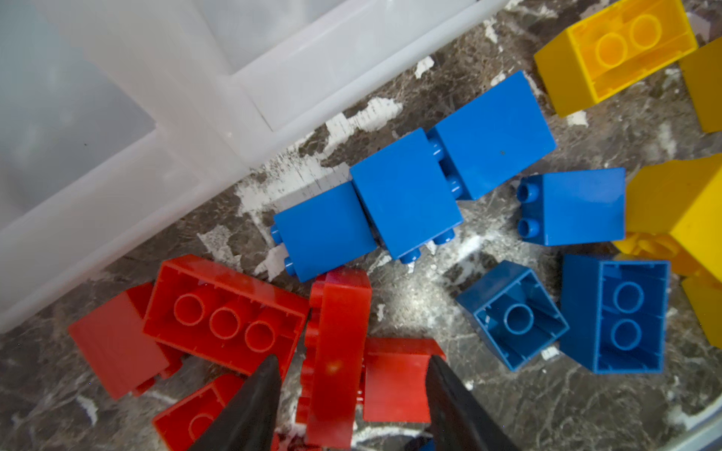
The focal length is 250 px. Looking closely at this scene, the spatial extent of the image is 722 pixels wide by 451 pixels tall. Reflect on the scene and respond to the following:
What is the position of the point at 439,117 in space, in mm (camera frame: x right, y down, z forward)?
(39, -51, 130)

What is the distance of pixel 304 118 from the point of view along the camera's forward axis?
9.3 centimetres

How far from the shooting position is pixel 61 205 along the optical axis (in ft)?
0.260

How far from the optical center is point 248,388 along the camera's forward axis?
7.6cm

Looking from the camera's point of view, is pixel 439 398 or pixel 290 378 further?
pixel 290 378

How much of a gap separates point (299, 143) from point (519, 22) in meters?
0.124

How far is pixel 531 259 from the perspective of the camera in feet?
0.452

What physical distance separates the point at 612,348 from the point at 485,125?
0.116m

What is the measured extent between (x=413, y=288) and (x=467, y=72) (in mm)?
106

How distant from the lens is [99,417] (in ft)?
0.423

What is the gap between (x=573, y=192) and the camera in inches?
4.74

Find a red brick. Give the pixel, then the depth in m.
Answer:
(337, 312), 0.102 m

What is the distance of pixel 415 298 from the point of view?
0.135 metres

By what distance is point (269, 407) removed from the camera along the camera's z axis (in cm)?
8.3

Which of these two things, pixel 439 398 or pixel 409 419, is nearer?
pixel 439 398

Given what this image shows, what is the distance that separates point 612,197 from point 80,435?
0.288 meters

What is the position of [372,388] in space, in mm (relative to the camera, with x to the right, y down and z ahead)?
(5, 73, 122)
